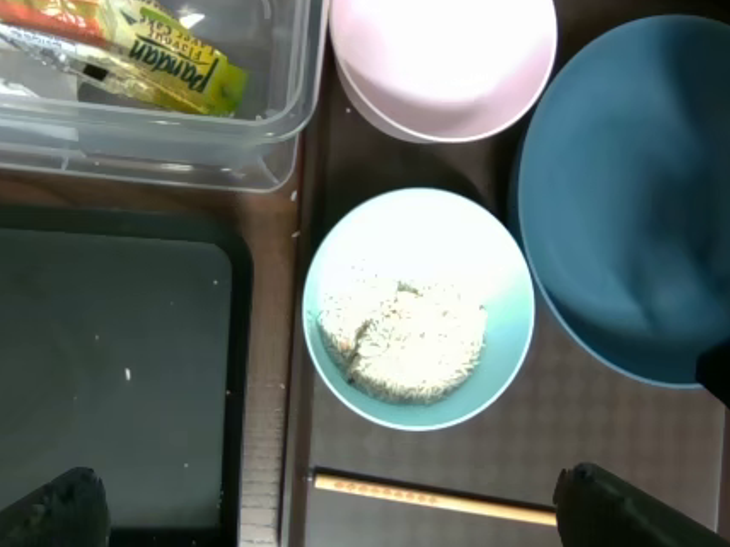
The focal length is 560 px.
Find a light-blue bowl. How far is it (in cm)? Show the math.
Location: (420, 232)
Edges: (417, 190), (417, 430)
Span in the image = 430 − 190 = 240 px
True span ≈ 12.1 cm
Distance from the camera = focal length × true span ÷ span in the image = 560 × 12.1 ÷ 240 = 28.2 cm
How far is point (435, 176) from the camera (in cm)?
32.5
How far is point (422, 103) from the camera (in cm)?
31.8
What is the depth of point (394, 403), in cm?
29.9
